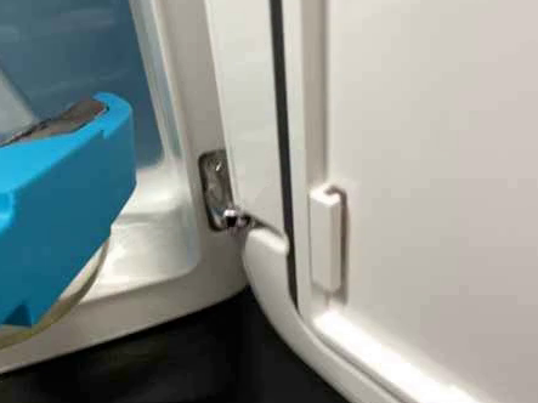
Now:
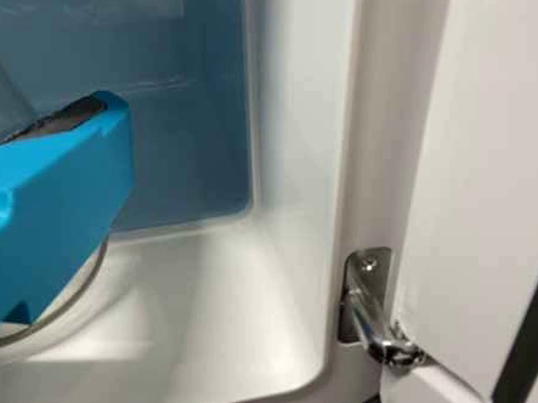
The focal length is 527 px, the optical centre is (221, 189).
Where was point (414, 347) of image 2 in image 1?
[245, 212]
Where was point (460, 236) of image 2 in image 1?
[243, 121]
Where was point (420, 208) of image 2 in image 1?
[224, 109]
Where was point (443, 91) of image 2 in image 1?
[212, 25]
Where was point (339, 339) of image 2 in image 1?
[211, 228]
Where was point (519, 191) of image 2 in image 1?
[255, 79]
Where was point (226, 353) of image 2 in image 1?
[138, 257]
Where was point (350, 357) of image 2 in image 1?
[223, 243]
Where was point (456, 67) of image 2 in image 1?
[213, 7]
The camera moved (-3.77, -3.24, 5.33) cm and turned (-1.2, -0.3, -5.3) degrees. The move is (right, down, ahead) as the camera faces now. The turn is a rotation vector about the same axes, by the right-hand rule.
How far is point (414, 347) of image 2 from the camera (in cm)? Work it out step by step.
Match in image 1: (245, 212)
Lens distortion: small
With the camera's turn undone = (245, 212) rotated by (1.2, 0.3, 5.3) degrees = (246, 203)
Shift in x = 246 - 414 = -168 px
Pixels from centre = 246 - 221 = 25 px
Depth = (focal length * move right - pixels from centre * move ahead) / shift = (527 * (-3.77) - 25 * 5.33) / (-168) = (-1986.79 - 133.25) / (-168) = -2120.04 / (-168) = 12.6 cm
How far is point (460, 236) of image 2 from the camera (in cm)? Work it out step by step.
Match in image 1: (243, 121)
Lens distortion: small
With the camera's turn undone = (243, 121) rotated by (1.2, 0.3, 5.3) degrees = (253, 112)
Shift in x = 253 - 460 = -207 px
Pixels from centre = 253 - 221 = 32 px
Depth = (focal length * move right - pixels from centre * move ahead) / shift = (527 * (-3.77) - 32 * 5.33) / (-207) = (-1986.79 - 170.56) / (-207) = -2157.35 / (-207) = 10.4 cm
